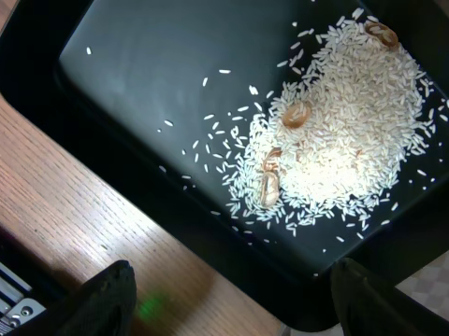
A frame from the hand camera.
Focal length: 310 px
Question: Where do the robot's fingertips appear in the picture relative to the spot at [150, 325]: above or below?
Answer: Above

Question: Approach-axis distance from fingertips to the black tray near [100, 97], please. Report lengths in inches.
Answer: Around 5.4 in

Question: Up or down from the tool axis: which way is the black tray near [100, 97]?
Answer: Up

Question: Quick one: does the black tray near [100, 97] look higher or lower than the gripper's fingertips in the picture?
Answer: Higher

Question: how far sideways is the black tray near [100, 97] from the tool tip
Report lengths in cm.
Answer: Left: 8.8 cm

